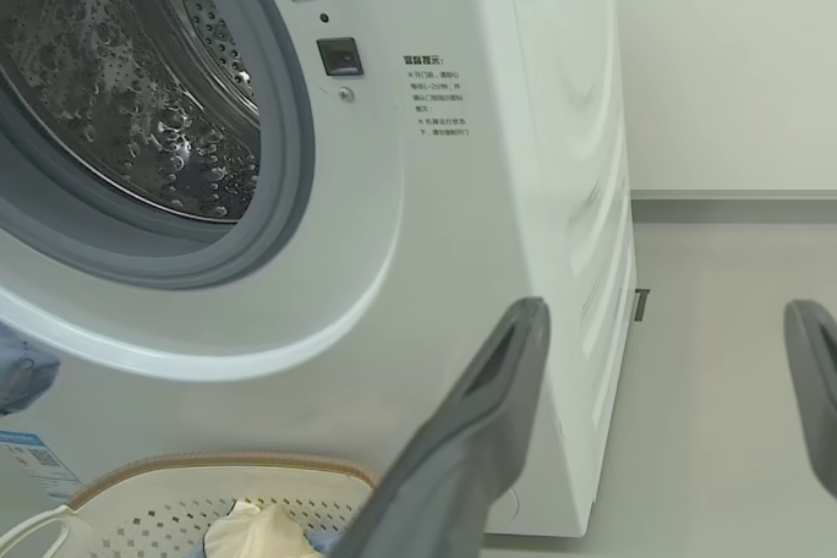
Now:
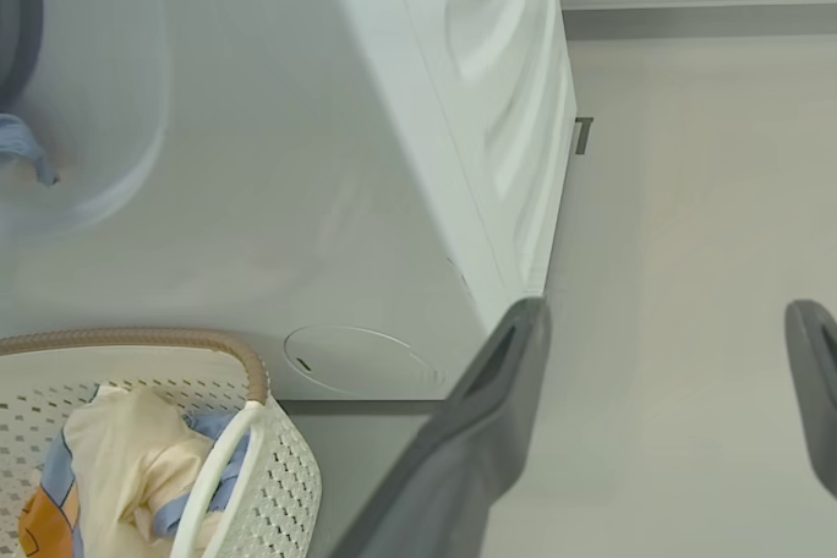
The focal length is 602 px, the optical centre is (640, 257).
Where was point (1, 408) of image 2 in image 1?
[149, 515]
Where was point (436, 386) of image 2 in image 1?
[520, 515]
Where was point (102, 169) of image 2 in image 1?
[305, 326]
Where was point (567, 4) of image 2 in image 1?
[634, 195]
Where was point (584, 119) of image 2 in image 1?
[642, 290]
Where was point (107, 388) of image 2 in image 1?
[242, 504]
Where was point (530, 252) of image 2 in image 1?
[600, 403]
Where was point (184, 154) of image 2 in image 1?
[377, 320]
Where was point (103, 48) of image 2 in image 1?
[339, 245]
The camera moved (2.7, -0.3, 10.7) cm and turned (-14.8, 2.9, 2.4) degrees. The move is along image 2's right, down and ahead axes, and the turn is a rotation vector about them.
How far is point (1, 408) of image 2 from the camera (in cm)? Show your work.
In image 1: (149, 515)
Lens distortion: too large to triangulate
Estimated depth ≈ 42.6 cm
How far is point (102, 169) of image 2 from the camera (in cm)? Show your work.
In image 1: (305, 326)
Lens distortion: too large to triangulate
Estimated depth ≈ 32.4 cm
